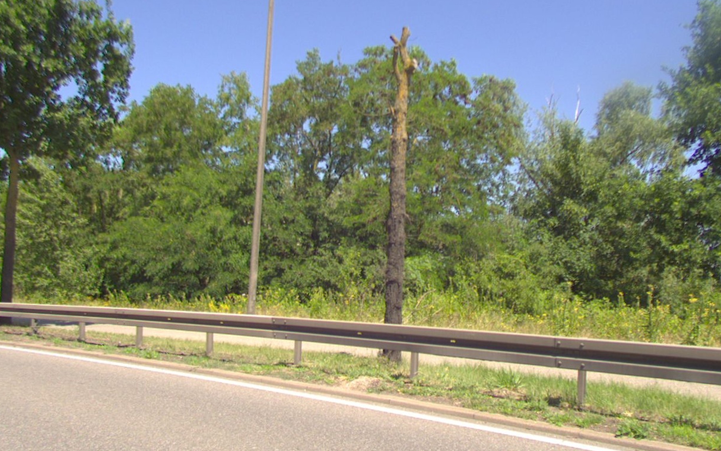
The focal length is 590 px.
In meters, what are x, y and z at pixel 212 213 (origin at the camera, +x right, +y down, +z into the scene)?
(-6.15, -0.48, 24.58)

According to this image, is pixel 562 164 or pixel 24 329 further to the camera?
pixel 562 164

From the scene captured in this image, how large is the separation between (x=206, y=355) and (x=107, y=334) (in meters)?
5.37

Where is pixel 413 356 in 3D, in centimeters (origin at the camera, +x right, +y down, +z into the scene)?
(64, 153, 705)

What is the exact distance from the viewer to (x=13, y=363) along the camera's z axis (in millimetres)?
9534

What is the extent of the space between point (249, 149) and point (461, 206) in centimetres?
1169

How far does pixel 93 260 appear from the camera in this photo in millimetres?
30916

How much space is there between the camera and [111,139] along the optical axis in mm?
16749

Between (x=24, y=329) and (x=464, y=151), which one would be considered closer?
(x=24, y=329)

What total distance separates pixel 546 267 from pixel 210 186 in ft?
48.0

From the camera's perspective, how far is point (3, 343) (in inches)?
464

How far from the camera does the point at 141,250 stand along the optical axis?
974 inches

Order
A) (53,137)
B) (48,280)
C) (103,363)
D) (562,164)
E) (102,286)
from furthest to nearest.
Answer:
(102,286)
(48,280)
(562,164)
(53,137)
(103,363)

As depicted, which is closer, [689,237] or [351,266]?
[689,237]

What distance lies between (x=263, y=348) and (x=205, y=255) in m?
14.7

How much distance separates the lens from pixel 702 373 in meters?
4.90

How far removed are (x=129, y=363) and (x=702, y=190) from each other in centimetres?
1440

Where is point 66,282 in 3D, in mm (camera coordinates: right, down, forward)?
(-14260, 2676, 28275)

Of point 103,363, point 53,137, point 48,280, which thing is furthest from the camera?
point 48,280

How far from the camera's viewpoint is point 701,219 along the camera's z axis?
54.3 feet

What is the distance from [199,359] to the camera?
358 inches

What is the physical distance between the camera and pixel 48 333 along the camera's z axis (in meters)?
14.3

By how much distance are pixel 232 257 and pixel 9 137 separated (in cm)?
1161
